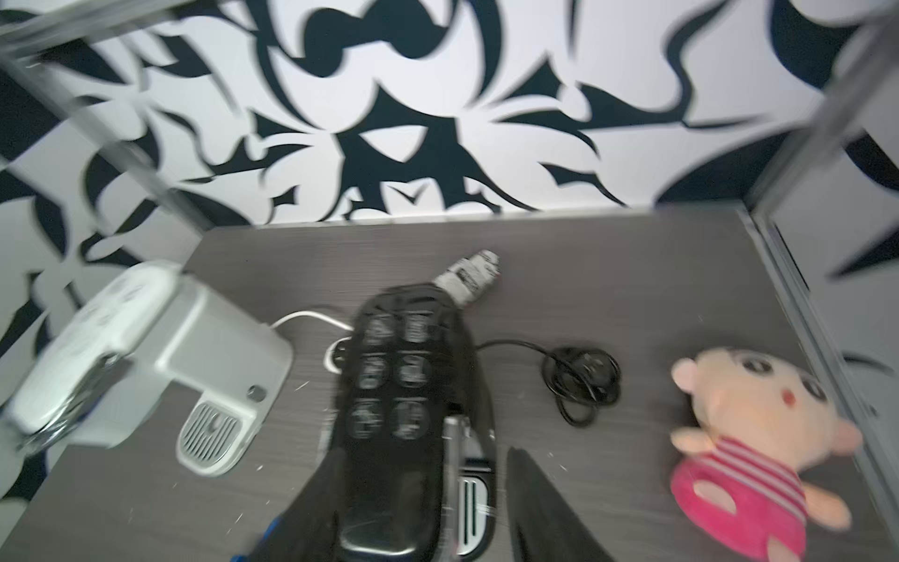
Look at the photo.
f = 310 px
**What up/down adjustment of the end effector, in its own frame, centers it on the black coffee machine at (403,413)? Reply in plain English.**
In the gripper's frame, the vertical correction needed to align with the black coffee machine at (403,413) is 7.8 centimeters down.

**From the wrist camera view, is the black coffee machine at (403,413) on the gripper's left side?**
Yes.

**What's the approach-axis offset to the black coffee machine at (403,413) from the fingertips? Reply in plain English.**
The gripper's remaining advance to be level with the black coffee machine at (403,413) is 8.9 centimeters.

